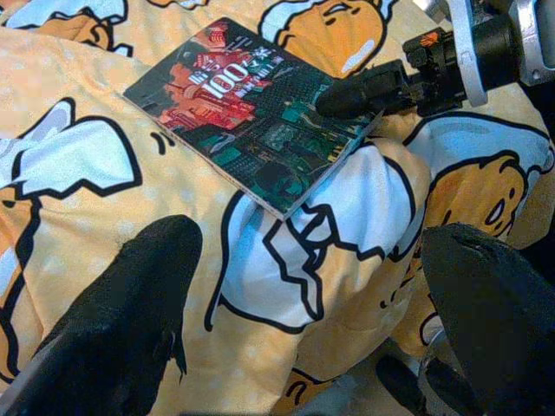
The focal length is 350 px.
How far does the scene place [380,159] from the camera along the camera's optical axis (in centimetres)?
29.0

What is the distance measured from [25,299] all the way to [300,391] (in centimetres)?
36.7

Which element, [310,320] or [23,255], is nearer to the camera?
[23,255]

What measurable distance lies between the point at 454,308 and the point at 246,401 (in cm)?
30.0

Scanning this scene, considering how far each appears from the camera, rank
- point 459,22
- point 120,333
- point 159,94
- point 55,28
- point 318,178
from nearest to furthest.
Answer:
1. point 120,333
2. point 459,22
3. point 318,178
4. point 159,94
5. point 55,28

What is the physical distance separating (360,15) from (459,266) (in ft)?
1.277

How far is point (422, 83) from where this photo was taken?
0.240 meters

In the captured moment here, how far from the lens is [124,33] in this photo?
0.389 metres

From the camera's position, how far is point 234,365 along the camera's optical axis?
1.004 feet

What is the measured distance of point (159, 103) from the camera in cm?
31.3

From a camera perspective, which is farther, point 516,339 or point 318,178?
point 318,178

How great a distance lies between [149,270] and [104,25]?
431mm

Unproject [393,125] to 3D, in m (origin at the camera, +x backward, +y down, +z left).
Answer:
(-0.320, -0.077, -0.104)

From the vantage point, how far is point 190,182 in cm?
26.5

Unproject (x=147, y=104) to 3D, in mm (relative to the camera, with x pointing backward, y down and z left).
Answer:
(-312, -94, 117)

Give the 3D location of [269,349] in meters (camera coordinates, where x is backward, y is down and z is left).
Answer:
(-0.300, 0.120, 0.009)

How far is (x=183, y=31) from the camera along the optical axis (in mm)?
388

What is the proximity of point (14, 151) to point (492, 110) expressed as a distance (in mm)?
433

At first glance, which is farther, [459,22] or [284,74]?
[284,74]

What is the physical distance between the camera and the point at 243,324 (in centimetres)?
29.2

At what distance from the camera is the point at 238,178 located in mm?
276

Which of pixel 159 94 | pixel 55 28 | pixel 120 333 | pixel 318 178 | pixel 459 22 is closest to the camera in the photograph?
pixel 120 333
